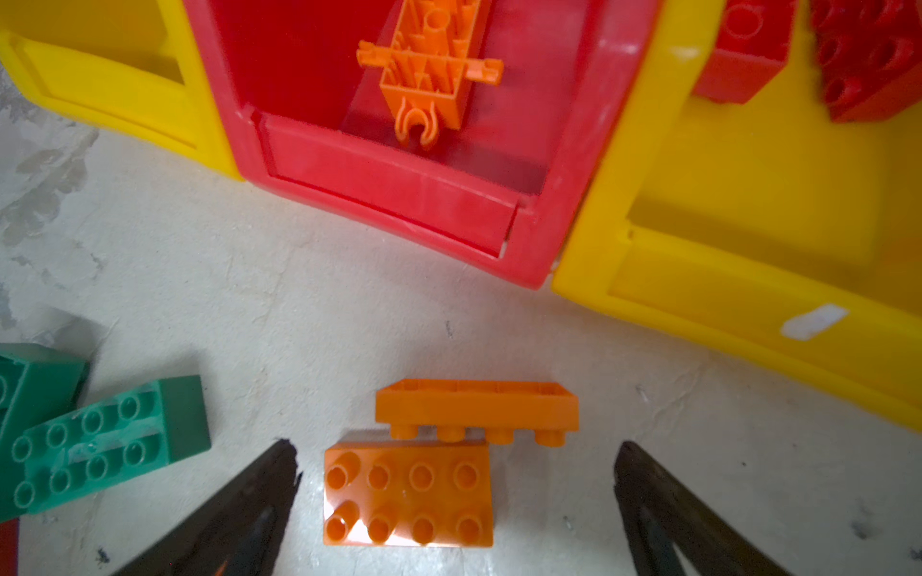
> Taking the orange brick at pixel column 405, row 493 as the reference point, is the yellow bin at pixel column 747, row 234 to the right or to the left in the picture?
a. left b. right
b
> Taking the yellow bin at pixel column 747, row 234 as the fixed target, in which direction, right or left, must the red plastic bin at pixel column 484, row 197 travel within the frame?
a. right b. left
a
> Using the yellow bin at pixel column 747, row 234 as the origin, is the orange brick at pixel column 405, row 493 up or down along the image's vertical axis?
a. up b. down
b
> gripper needs to close in on the red plastic bin at pixel column 484, row 197 — up or down in the frame?
a. down b. up
b
